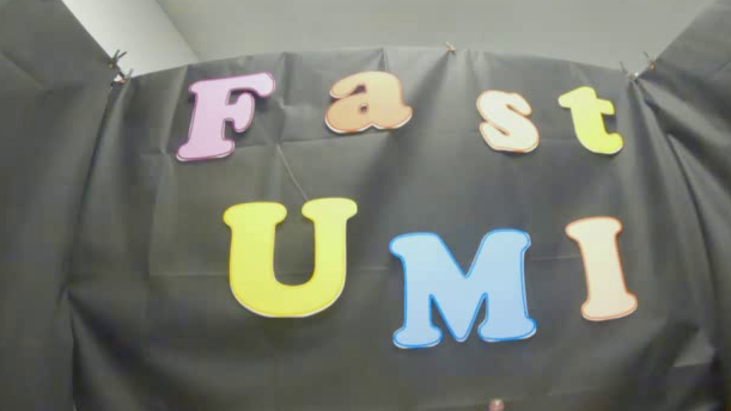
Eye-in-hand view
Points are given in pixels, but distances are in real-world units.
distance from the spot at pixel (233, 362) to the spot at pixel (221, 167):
61.1 centimeters
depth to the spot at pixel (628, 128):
108.2 centimeters
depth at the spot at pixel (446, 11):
217.4 centimeters
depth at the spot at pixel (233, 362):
83.7 centimeters
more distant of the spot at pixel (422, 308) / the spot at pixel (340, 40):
the spot at pixel (340, 40)
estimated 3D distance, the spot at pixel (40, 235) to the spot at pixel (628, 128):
189.3 centimeters
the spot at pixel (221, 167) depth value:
104.5 centimeters
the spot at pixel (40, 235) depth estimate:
79.0 centimeters
